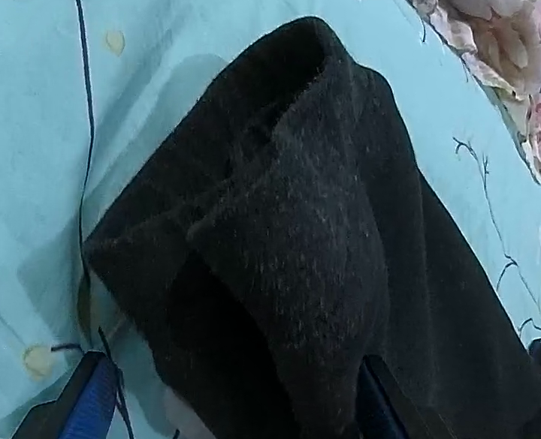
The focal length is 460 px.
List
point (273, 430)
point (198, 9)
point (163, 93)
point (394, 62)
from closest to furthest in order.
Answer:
point (273, 430) → point (163, 93) → point (198, 9) → point (394, 62)

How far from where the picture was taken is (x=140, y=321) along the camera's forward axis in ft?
0.36

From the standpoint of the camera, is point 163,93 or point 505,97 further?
point 505,97

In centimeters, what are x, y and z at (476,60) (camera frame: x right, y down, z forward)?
(18.5, -14.2, 36.9)

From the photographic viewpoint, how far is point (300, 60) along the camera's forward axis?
0.447ft

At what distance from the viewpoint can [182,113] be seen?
0.15 meters

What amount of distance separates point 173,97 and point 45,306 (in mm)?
79

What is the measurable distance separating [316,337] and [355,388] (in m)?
0.02

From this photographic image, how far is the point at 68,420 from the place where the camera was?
0.259ft

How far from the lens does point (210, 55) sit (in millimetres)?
163

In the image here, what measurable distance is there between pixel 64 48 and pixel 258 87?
0.192ft

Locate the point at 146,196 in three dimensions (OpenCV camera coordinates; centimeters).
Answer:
(-3.2, -0.6, 11.8)

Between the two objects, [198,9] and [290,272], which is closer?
[290,272]

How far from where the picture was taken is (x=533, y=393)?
8.56 inches

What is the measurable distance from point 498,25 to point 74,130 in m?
0.39

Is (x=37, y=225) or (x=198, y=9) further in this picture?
(x=198, y=9)

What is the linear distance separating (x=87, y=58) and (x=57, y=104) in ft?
0.06

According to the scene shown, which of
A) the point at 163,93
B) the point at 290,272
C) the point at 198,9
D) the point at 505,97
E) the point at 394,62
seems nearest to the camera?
the point at 290,272

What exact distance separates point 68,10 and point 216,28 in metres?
0.06

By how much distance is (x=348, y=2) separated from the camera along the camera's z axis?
0.25 meters

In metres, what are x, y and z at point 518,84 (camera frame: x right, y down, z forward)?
(0.242, -0.132, 0.391)

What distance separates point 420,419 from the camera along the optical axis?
0.280ft

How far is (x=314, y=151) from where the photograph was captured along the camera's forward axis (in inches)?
4.35
